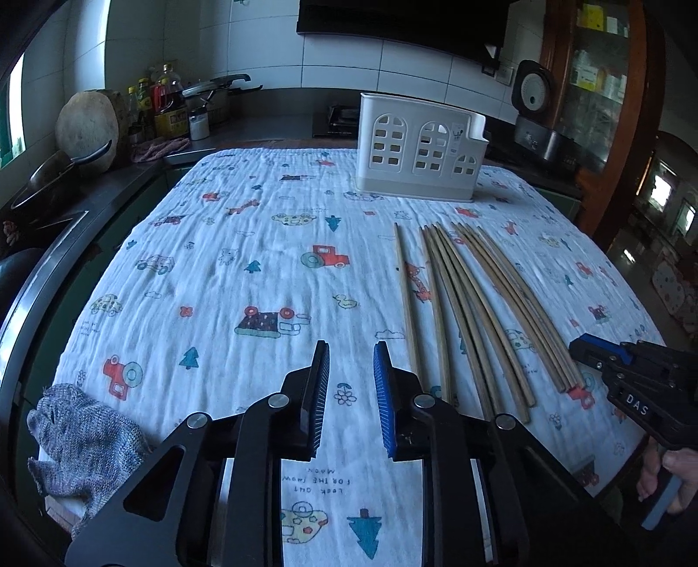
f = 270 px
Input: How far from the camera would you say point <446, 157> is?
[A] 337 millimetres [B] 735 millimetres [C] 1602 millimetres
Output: [A]
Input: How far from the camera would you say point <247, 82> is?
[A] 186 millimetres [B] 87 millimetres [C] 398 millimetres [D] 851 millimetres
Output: [D]
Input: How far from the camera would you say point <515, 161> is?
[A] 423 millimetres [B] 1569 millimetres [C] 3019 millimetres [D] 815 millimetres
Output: [D]
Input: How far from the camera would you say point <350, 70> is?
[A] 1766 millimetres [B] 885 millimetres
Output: [B]
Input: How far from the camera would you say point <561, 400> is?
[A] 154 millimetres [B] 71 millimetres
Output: [A]
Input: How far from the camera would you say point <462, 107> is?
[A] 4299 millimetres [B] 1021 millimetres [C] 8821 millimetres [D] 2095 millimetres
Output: [B]
